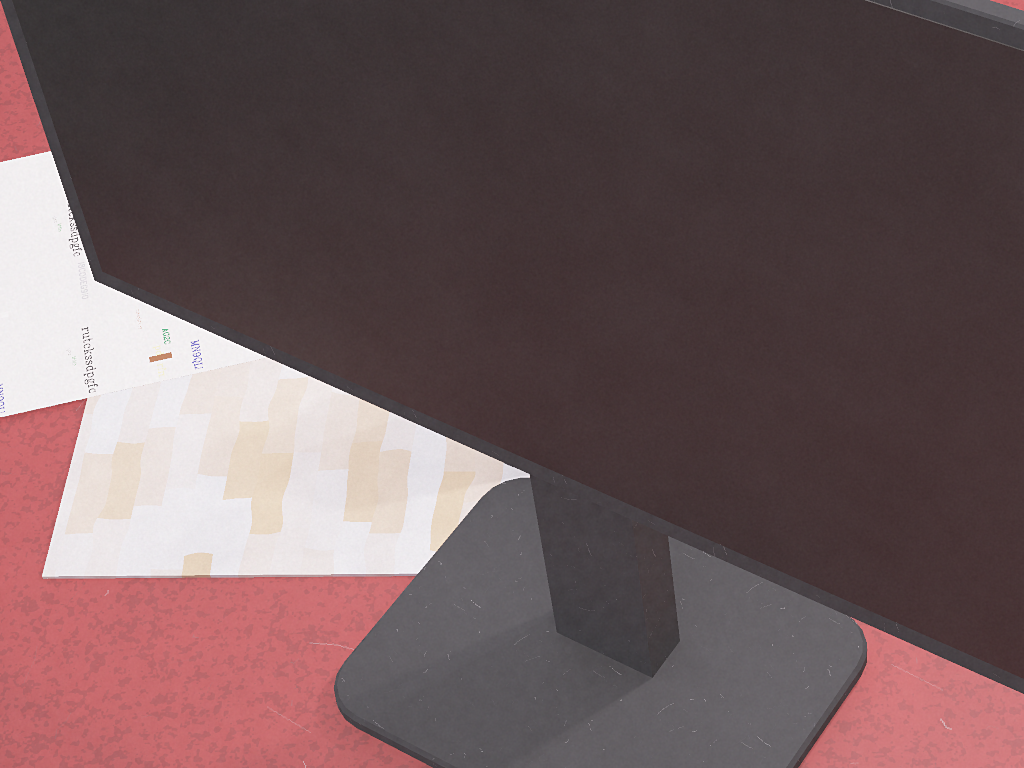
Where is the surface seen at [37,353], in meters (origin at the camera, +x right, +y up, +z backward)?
(-0.265, 0.017, -1.433)

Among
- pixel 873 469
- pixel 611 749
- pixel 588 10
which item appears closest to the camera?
pixel 588 10

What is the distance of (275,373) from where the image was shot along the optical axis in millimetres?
1402

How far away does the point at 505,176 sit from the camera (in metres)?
1.00

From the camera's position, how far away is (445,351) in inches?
43.74

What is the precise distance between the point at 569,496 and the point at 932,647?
0.619 ft

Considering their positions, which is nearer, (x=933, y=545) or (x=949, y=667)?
(x=933, y=545)

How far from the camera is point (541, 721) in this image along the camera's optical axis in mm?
1214

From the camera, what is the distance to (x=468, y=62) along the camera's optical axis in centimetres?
96.1

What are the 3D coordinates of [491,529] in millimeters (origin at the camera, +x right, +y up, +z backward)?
(-10, -73, -1297)

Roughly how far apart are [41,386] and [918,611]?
0.58m

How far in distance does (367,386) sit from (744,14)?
369mm

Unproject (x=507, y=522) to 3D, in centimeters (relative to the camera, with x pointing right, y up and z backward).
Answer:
(-0.2, -7.0, -129.9)

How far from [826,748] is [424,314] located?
0.29 metres

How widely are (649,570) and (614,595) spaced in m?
0.03

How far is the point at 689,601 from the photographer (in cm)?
125.2

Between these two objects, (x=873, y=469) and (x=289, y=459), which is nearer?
(x=873, y=469)

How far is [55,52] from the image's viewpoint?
1130mm

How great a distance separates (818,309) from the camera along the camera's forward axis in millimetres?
939

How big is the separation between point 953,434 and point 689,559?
1.119 ft

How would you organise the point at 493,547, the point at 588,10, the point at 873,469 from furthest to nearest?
the point at 493,547, the point at 873,469, the point at 588,10

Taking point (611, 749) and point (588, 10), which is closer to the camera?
point (588, 10)

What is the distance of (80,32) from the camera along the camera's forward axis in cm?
110.7
